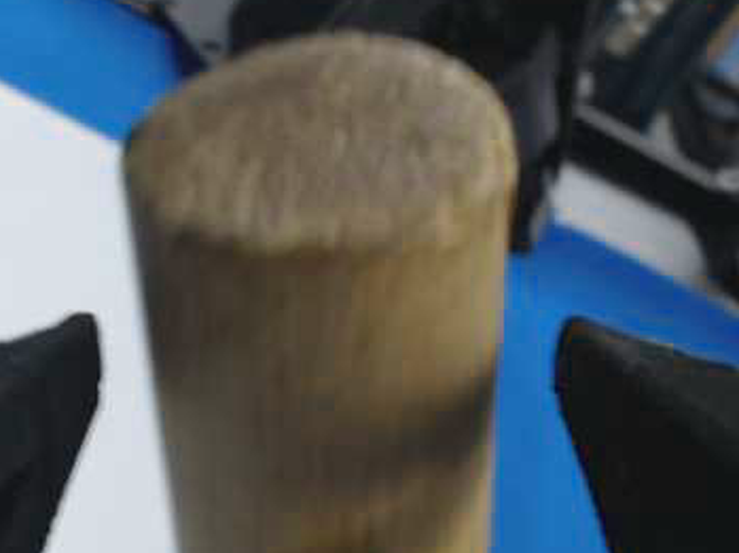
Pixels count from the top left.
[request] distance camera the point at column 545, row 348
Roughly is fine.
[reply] around 66 centimetres
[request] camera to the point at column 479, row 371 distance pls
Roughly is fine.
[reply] around 16 centimetres
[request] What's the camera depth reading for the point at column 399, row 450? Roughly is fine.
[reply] around 16 centimetres
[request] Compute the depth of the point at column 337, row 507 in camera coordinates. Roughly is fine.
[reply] around 16 centimetres
